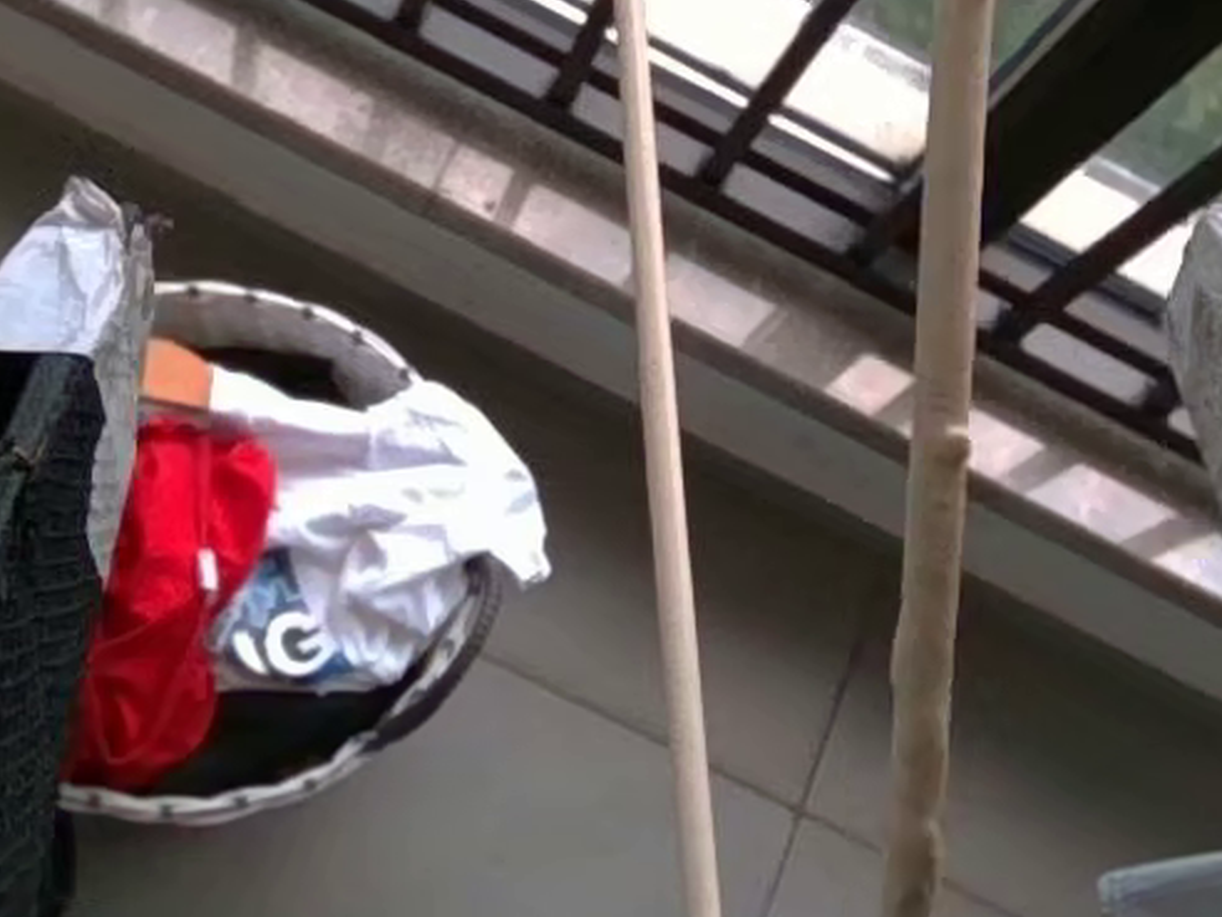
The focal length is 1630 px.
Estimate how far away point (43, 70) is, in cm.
130.5
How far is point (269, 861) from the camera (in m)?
1.268
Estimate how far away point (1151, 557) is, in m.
1.208
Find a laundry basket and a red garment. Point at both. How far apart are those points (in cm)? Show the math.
Laundry basket: pixel (222, 808), depth ~ 95.5 cm
Red garment: pixel (157, 597), depth ~ 91.7 cm
Gap across the image ~ 13.5 cm
Depth gap = 95.5 - 91.7 = 3.8 cm
Straight-line distance = sqrt(gap across the image**2 + depth gap**2) = sqrt(13.5**2 + 3.8**2) = 14.0 cm
